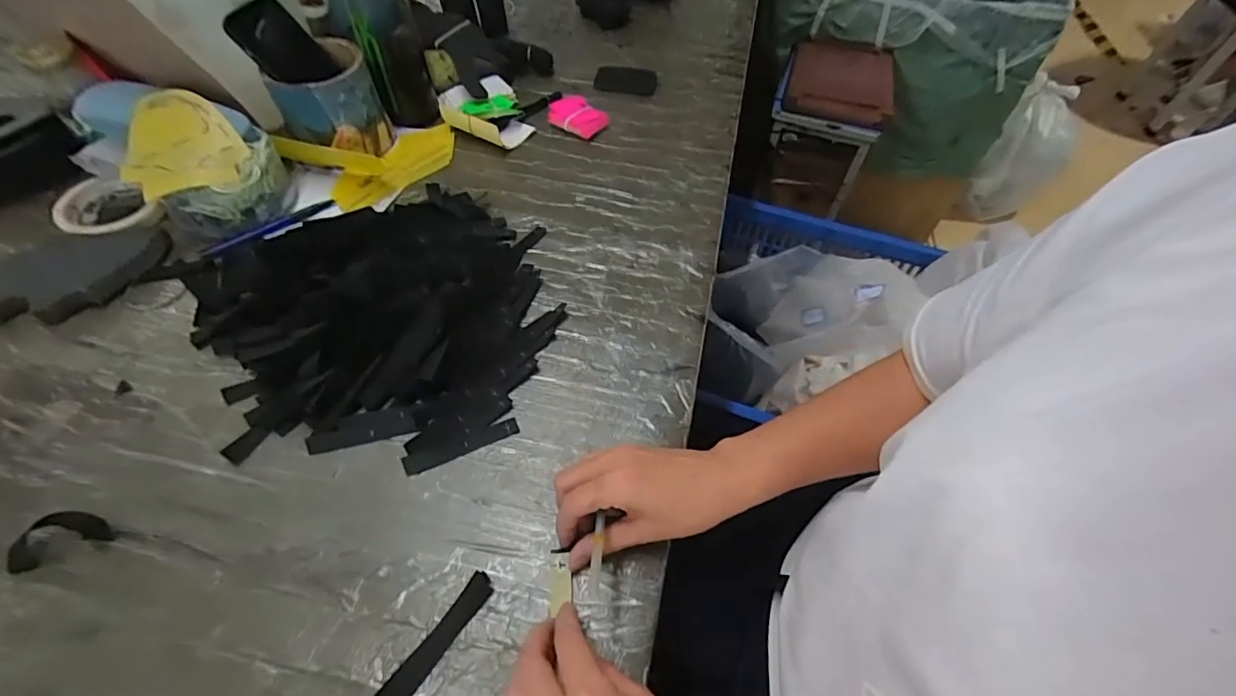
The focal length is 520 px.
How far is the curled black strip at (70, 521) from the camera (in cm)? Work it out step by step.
Edges: (6, 562), (110, 525)
Actual size ≈ 7.8 cm
Apparent size = sqrt((110 - 6)^2 + (562 - 525)^2) = 110 px
Depth = focal length * actual size / apparent size = 520 * 7.8 / 110 = 36.9 cm
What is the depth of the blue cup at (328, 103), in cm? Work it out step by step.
Edges: (319, 38), (375, 155)
Actual size ≈ 15.0 cm
Apparent size = sqrt((375 - 319)^2 + (155 - 38)^2) = 130 px
Depth = focal length * actual size / apparent size = 520 * 15.0 / 130 = 60.0 cm
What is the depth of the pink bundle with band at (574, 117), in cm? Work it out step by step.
Edges: (550, 103), (605, 128)
Actual size ≈ 7.8 cm
Apparent size = sqrt((605 - 550)^2 + (128 - 103)^2) = 60 px
Depth = focal length * actual size / apparent size = 520 * 7.8 / 60 = 67.6 cm
